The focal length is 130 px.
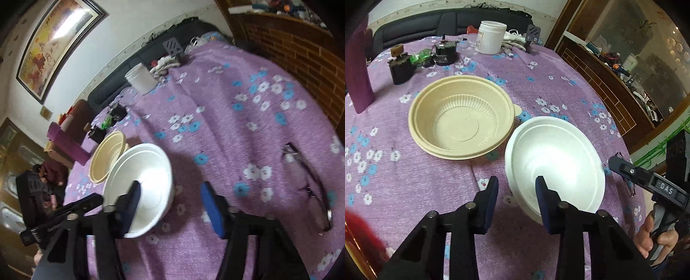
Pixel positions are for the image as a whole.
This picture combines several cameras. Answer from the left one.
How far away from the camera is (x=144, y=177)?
0.237 m

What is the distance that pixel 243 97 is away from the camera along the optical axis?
0.210 meters

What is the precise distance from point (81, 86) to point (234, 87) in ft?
6.789

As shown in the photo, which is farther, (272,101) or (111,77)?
(111,77)

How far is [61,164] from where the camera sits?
1590 mm

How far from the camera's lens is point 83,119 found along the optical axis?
60.24 inches

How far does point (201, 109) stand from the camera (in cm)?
26.1

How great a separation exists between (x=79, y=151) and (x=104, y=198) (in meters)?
0.347

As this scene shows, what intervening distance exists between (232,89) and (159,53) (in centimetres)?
125.9

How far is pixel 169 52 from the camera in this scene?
1.371 ft

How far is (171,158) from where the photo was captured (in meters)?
0.240

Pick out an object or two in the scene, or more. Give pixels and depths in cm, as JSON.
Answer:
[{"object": "white bowl", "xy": [149, 172], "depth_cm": 23.3}]

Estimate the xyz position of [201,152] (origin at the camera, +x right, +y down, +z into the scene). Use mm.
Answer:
(51, 6, 211)

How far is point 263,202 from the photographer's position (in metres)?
0.119

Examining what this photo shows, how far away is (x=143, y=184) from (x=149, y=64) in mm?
1369

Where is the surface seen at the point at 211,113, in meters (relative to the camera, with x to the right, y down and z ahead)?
(0.079, -0.067, 0.239)

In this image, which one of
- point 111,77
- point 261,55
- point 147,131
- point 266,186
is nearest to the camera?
point 266,186

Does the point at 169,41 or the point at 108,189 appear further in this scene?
the point at 169,41
